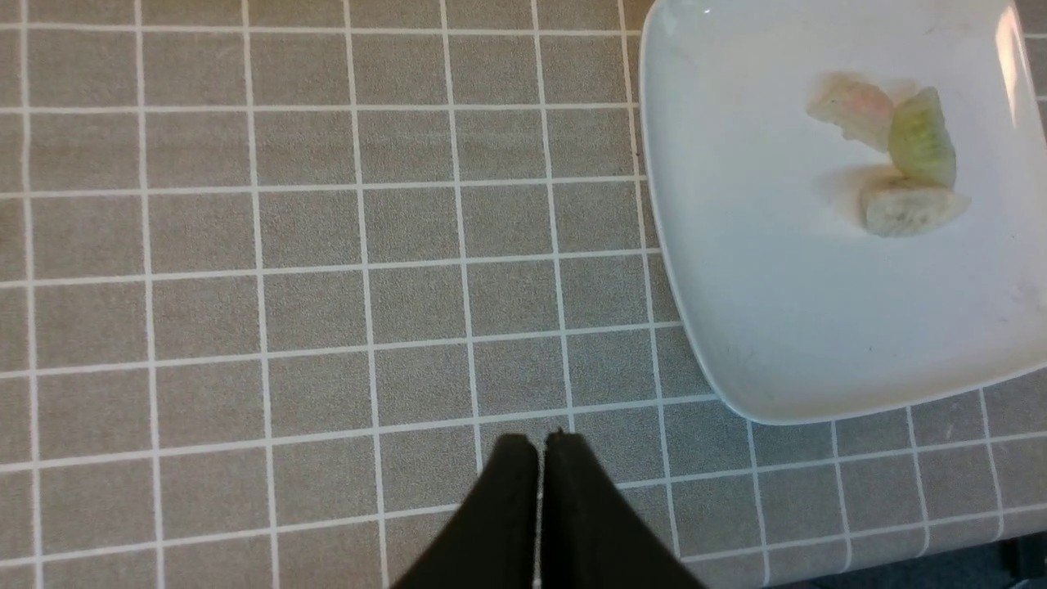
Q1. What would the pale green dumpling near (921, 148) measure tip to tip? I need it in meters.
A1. Around 0.047 meters long.

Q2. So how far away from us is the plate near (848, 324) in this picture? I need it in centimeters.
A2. About 40.1 centimeters from the camera.

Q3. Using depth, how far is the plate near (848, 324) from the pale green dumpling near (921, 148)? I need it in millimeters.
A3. About 103 millimeters, straight-line.

